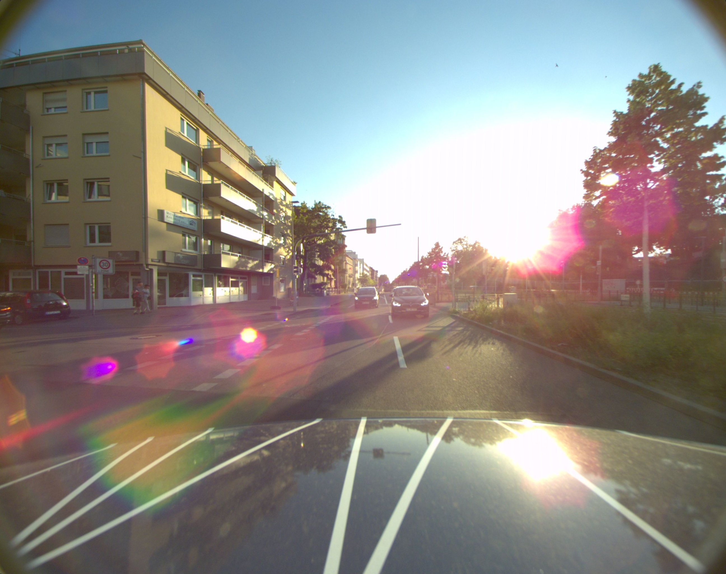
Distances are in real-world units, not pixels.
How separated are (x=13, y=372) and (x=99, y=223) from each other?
1474cm

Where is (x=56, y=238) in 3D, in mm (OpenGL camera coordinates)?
(-19508, 3274, -16139)

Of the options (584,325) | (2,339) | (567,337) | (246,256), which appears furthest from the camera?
(246,256)

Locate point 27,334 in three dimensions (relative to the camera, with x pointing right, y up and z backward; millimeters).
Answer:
(-13145, -1736, -9960)

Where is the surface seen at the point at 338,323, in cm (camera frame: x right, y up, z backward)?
(-121, -157, -1206)

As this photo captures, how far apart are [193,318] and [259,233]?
14.7m

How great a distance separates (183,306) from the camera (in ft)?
61.8

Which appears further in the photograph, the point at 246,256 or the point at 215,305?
the point at 246,256

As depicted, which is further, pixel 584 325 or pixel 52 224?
pixel 52 224

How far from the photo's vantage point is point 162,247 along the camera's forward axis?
16.5m

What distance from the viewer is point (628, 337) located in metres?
4.69

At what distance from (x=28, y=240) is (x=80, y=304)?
8252 mm

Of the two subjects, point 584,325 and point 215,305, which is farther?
point 215,305

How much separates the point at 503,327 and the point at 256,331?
30.7 feet

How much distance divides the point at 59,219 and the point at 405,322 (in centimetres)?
2223

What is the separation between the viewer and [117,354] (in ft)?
21.6

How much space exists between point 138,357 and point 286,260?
27.4 metres

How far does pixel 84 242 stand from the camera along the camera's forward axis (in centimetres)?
1583

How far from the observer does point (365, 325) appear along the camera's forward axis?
10.8m

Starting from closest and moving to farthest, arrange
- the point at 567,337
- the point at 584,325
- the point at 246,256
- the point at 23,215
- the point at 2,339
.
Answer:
the point at 567,337 → the point at 584,325 → the point at 2,339 → the point at 23,215 → the point at 246,256

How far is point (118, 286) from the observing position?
54.2 ft

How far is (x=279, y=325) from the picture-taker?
11698 millimetres

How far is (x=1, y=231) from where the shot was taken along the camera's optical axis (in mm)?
17349
